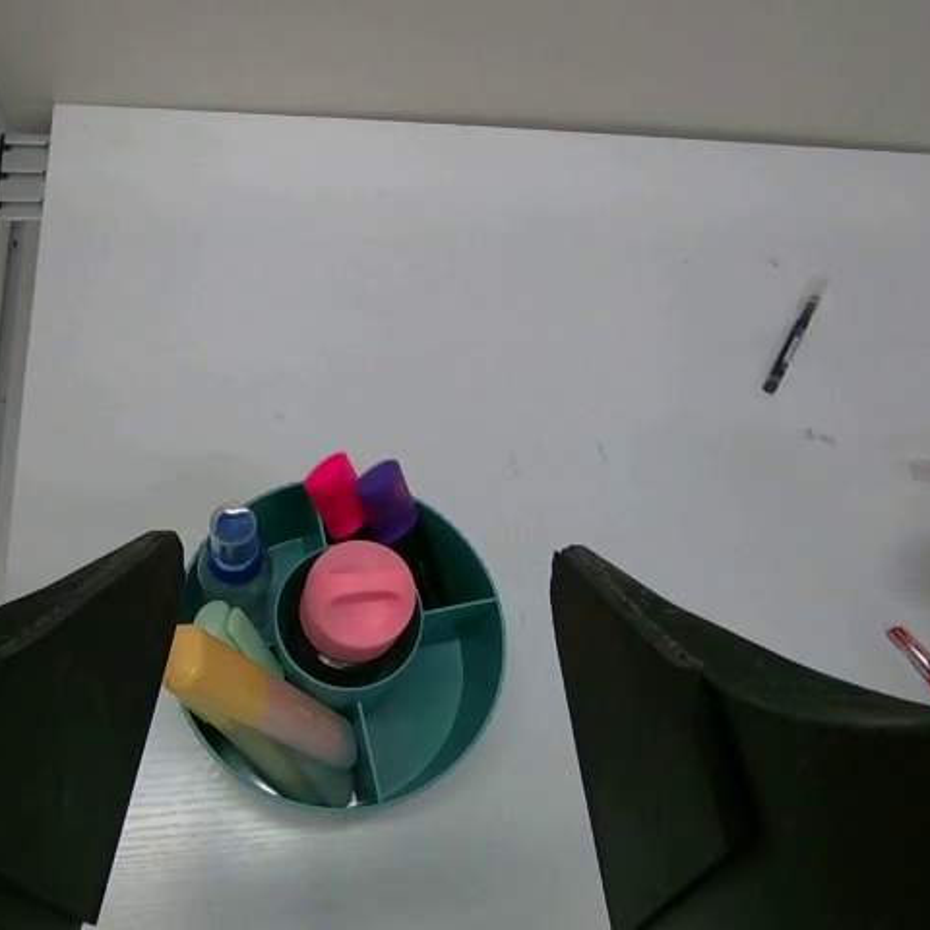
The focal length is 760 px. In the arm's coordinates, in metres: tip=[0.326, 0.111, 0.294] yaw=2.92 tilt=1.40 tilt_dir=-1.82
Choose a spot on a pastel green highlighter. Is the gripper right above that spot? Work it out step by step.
Pastel green highlighter: pixel (309, 783)
Going straight down, the gripper lands at: (312, 727)
Gap right in the image ≈ 0.002 m
Gap up in the image ≈ -0.016 m
Image right, in the arm's axes = (cos(yaw), sin(yaw)) = (cos(2.92), sin(2.92)) = (-0.976, 0.220)
Image up, in the arm's axes = (-sin(yaw), cos(yaw)) = (-0.220, -0.976)
Move = gap right * image right + gap up * image up = 0.002 * (-0.976, 0.220) + (-0.016) * (-0.220, -0.976) = (0.002, 0.016) m
Target = tip + move = (0.326, 0.111) + (0.002, 0.016) = (0.328, 0.127) m
Length of the move = sqrt(0.002^2 + 0.016^2) = 0.016 m
Lined up (within 0.02 m)? 0.016 < 0.02, so yes
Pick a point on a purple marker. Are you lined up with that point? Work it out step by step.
Purple marker: pixel (386, 498)
Going straight down, the gripper lands at: (312, 727)
Gap right in the image ≈ 0.027 m
Gap up in the image ≈ 0.100 m
Image right, in the arm's axes = (cos(yaw), sin(yaw)) = (cos(2.92), sin(2.92)) = (-0.976, 0.220)
Image up, in the arm's axes = (-sin(yaw), cos(yaw)) = (-0.220, -0.976)
Move = gap right * image right + gap up * image up = 0.027 * (-0.976, 0.220) + 0.100 * (-0.220, -0.976) = (-0.048, -0.092) m
Target = tip + move = (0.326, 0.111) + (-0.048, -0.092) = (0.278, 0.019) m
Length of the move = sqrt((-0.048)^2 + (-0.092)^2) = 0.104 m
Lined up (within 0.02 m)? 0.104 >= 0.02, so no
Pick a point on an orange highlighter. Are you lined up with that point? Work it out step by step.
Orange highlighter: pixel (210, 677)
Going straight down, the gripper lands at: (312, 727)
Gap right in the image ≈ -0.037 m
Gap up in the image ≈ 0.005 m
Image right, in the arm's axes = (cos(yaw), sin(yaw)) = (cos(2.92), sin(2.92)) = (-0.976, 0.220)
Image up, in the arm's axes = (-sin(yaw), cos(yaw)) = (-0.220, -0.976)
Move = gap right * image right + gap up * image up = -0.037 * (-0.976, 0.220) + 0.005 * (-0.220, -0.976) = (0.035, -0.013) m
Target = tip + move = (0.326, 0.111) + (0.035, -0.013) = (0.361, 0.098) m
Length of the move = sqrt(0.035^2 + (-0.013)^2) = 0.037 m
Lined up (within 0.02 m)? 0.037 >= 0.02, so no
